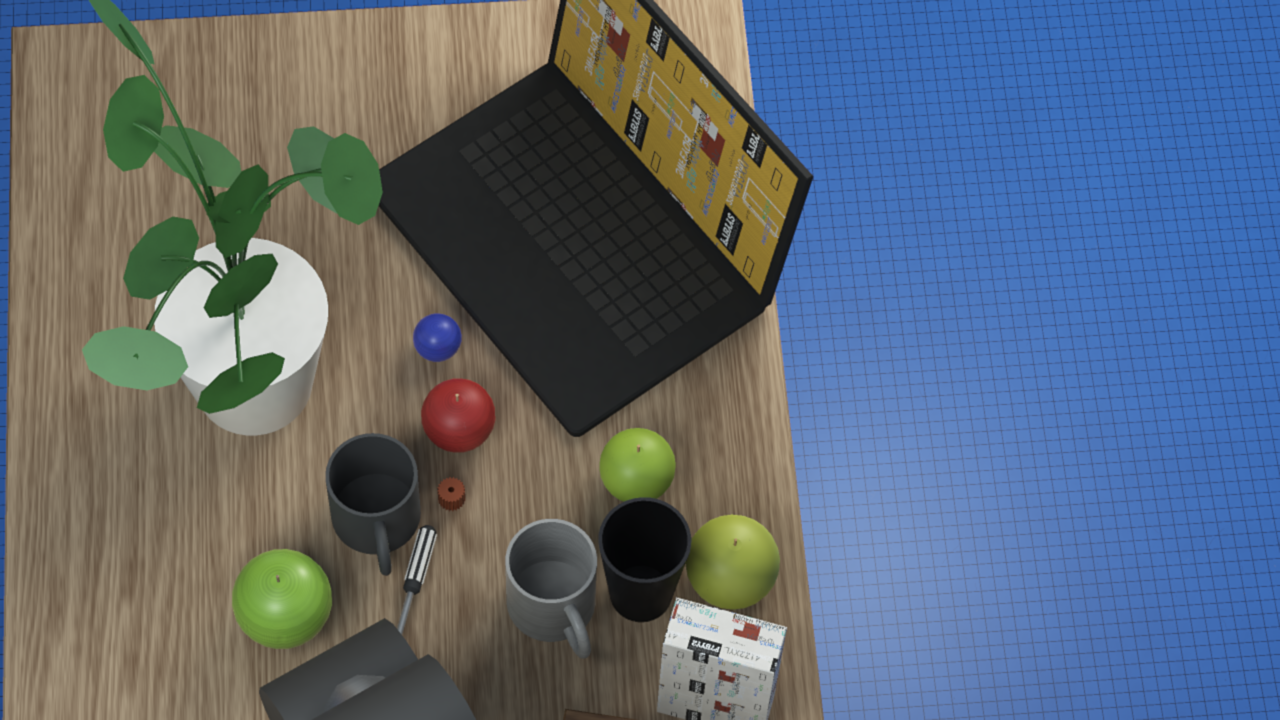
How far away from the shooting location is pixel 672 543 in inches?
102.46

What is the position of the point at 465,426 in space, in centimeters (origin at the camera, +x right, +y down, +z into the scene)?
(-14.9, 5.7, 266.2)

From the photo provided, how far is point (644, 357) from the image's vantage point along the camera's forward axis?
8.996ft

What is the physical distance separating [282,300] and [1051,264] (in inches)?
49.82

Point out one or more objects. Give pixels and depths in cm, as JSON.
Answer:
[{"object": "cup", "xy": [643, 556], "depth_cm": 264.6}]

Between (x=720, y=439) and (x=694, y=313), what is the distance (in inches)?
4.74

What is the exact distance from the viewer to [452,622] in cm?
263.6

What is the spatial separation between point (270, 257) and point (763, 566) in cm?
48.4

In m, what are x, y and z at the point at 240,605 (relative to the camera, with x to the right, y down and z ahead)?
(-0.331, 0.203, 2.573)

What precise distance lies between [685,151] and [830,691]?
841 millimetres

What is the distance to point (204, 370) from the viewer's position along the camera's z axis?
2.591 m

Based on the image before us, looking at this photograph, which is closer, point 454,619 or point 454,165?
point 454,619

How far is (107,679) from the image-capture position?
8.543 feet

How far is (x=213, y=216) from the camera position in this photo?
2.463m

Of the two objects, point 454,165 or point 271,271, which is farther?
point 454,165

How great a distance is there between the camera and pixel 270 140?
284.6cm

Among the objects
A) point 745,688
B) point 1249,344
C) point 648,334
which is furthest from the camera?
point 1249,344

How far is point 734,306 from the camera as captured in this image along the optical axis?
9.080 feet
